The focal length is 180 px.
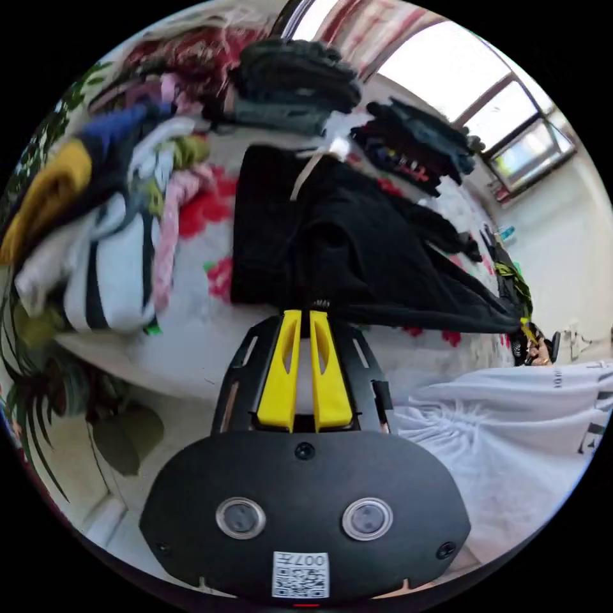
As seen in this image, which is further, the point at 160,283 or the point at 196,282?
the point at 196,282

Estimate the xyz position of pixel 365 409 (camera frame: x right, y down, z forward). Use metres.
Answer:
(0.023, 0.039, 0.063)

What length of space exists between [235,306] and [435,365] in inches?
16.95

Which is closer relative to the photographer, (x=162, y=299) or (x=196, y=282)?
(x=162, y=299)

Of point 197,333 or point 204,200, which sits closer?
point 197,333

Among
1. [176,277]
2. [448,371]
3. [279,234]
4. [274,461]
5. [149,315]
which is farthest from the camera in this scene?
[448,371]

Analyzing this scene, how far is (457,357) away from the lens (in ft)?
1.24

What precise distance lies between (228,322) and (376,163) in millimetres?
711

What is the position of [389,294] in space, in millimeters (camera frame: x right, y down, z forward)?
(157, -31, 320)

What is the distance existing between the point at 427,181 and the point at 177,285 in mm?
929

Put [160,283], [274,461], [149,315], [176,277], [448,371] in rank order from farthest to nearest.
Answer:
1. [448,371]
2. [176,277]
3. [160,283]
4. [149,315]
5. [274,461]

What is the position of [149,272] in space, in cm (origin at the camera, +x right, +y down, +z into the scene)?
(-16.9, -4.1, 14.5)

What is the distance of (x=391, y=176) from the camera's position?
20.95 inches

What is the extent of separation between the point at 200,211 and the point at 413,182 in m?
0.79

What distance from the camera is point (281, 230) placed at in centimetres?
28.6

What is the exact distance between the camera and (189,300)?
8.95 inches

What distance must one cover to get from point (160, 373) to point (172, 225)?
211 millimetres

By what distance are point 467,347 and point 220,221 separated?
2.280 feet

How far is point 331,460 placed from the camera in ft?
0.14

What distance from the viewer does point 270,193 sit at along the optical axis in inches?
11.76

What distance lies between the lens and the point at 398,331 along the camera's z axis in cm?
32.6

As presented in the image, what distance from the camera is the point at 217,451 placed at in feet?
0.14

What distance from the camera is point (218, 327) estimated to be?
0.23 m
